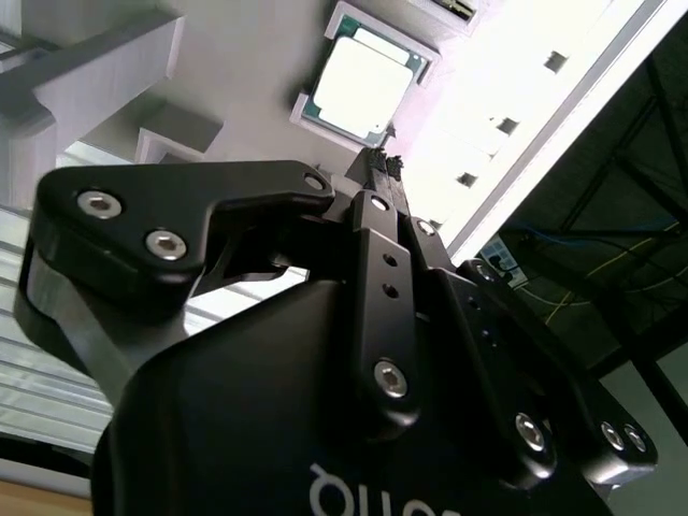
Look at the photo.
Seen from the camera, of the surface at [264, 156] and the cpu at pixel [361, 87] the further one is the surface at [264, 156].
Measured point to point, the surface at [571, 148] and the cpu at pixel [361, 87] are 108.0 cm apart.
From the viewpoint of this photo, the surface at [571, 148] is 110.2 cm away.
